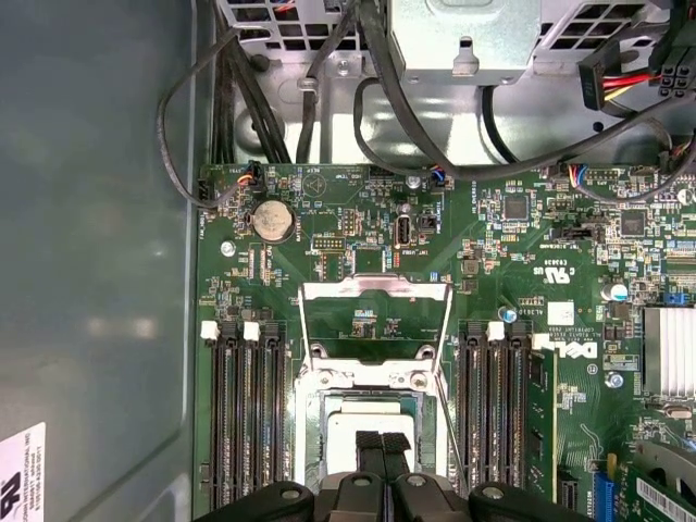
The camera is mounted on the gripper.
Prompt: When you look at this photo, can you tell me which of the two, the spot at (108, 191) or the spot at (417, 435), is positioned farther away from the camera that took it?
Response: the spot at (417, 435)

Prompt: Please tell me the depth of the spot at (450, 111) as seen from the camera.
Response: about 9.2 inches

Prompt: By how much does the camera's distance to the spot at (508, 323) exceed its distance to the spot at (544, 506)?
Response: about 4.7 inches

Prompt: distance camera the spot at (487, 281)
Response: about 8.5 inches

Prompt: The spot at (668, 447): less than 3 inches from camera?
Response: no

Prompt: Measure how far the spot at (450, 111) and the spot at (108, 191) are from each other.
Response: about 6.8 inches

